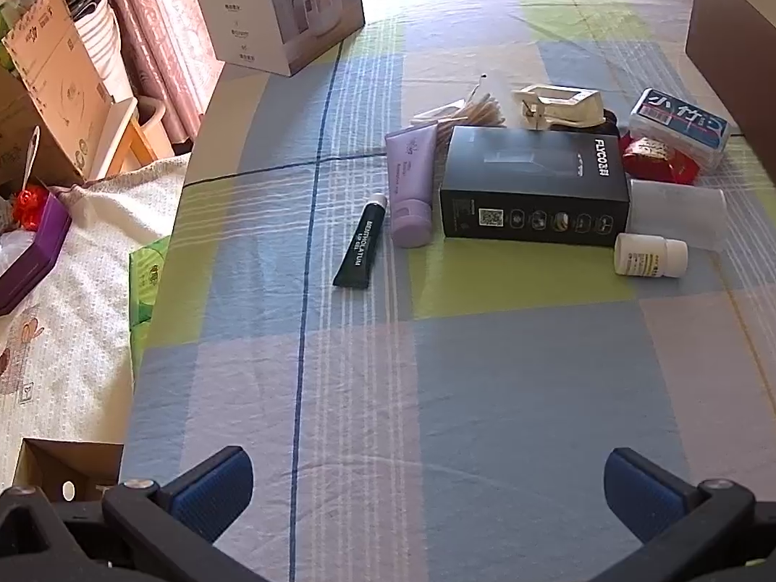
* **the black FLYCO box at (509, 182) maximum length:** 125 millimeters
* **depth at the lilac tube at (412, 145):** 398 millimeters
